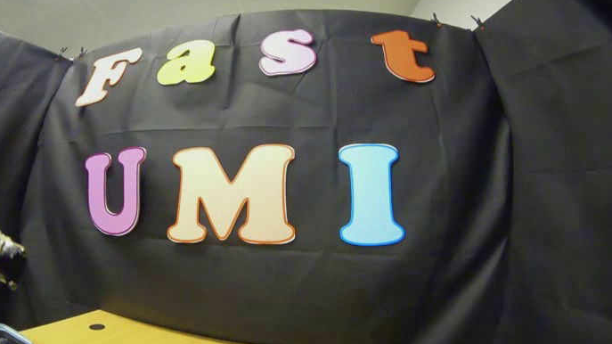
the spot at (357, 181) distance from viewpoint: 77 centimeters
depth to the spot at (283, 263): 71 centimeters
the spot at (191, 337) depth value: 65 centimeters
the spot at (283, 263)–the spot at (470, 282) distance: 56 centimeters
